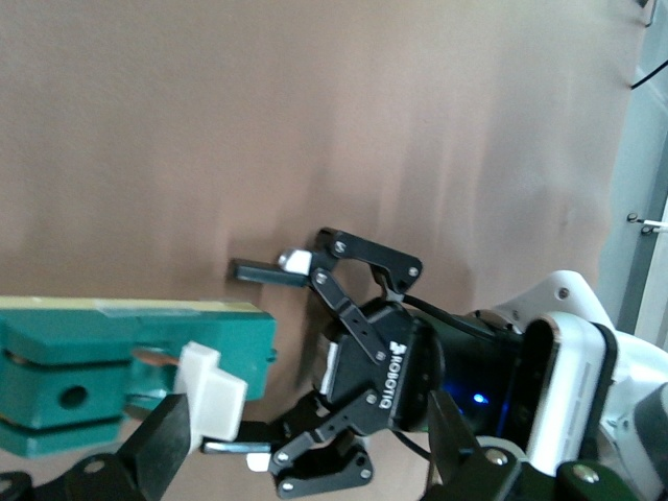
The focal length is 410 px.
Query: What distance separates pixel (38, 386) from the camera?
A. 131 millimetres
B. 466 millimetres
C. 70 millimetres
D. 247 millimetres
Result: A
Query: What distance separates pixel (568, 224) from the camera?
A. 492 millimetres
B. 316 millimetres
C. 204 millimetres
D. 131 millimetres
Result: A
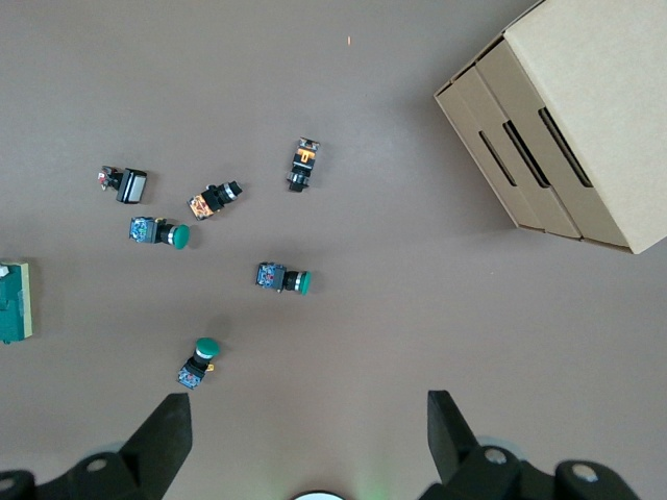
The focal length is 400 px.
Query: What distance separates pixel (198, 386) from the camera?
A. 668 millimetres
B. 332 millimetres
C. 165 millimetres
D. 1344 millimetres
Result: A
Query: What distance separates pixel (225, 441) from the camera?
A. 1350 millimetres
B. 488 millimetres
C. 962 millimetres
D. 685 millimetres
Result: D
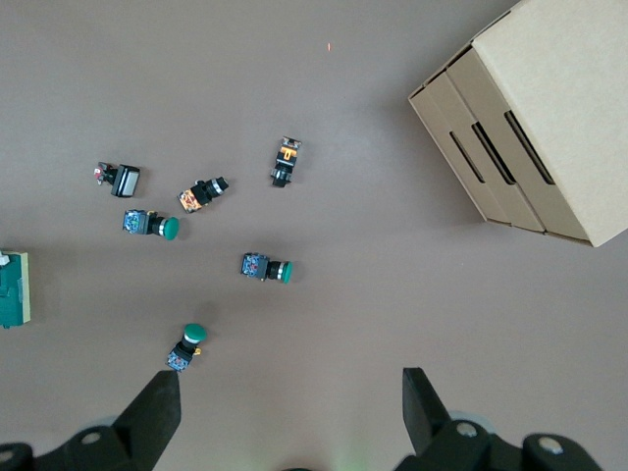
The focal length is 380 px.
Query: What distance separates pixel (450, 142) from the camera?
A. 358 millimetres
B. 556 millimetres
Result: B
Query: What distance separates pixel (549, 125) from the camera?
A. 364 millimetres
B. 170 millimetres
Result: A
